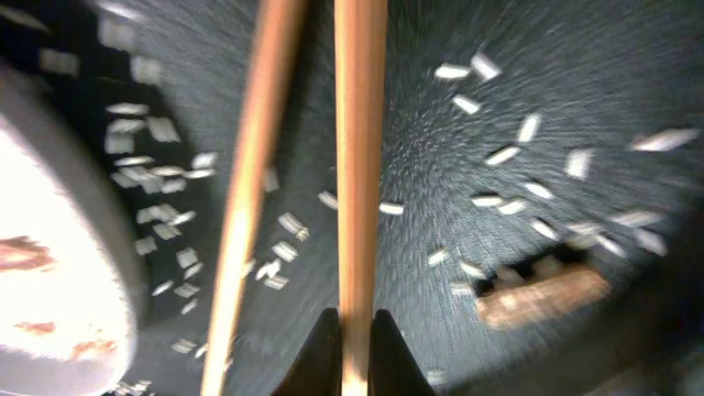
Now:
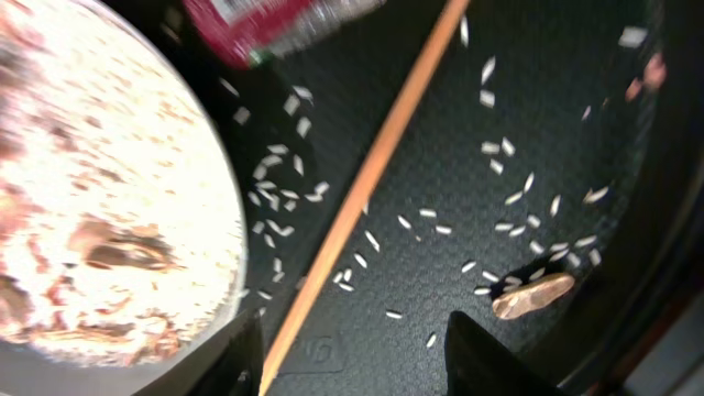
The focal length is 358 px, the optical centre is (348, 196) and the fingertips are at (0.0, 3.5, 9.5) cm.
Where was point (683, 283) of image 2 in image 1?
out of view
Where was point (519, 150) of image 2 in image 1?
[508, 71]
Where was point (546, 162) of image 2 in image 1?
[563, 88]
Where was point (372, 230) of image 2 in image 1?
[287, 214]
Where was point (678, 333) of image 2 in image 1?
out of view
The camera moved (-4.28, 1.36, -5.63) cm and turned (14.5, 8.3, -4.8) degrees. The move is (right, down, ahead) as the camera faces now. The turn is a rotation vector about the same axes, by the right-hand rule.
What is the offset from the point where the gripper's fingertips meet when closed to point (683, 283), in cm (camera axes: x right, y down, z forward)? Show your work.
Same point in image 1: out of view, so can't triangulate
Depth by eye ≈ 13.5 cm
Right of the camera ≈ 12.8 cm
Down from the camera ≈ 3.3 cm
From the fingertips = (right, down, depth) - fingertips = (12.8, 3.3, 13.5) - (0.0, 3.5, 9.5) = (12.8, -0.2, 4.0) cm
Between the fingers? no
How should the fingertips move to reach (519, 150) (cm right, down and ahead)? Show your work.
Same point in image 1: (508, 71)
Lens distortion: small
Corrected for the turn = (508, 71) rotated by (-14.5, -8.3, 4.8) degrees = (448, 180)
Parallax in x = 448 - 519 = -71 px
Pixels from centre = 448 - 348 = 100 px
Depth = (focal length × move right - pixels from centre × move ahead) / parallax = (358 × (-4.28) - 100 × (-5.63)) / (-71) = (-1532.24 - (-563)) / (-71) = -969.24 / (-71) = 13.7 cm
Right of the camera = (x - centre x) × depth / focal length = (519 - 348) × 13.7 / 358 = 6.5 cm
Down from the camera = (y - centre y) × depth / focal length = (150 - 196) × 13.7 / 358 = -1.8 cm
From the fingertips = (right, down, depth) - fingertips = (6.5, -1.8, 13.7) - (0.0, 3.5, 9.5) = (6.5, -5.3, 4.2) cm
Between the fingers? no
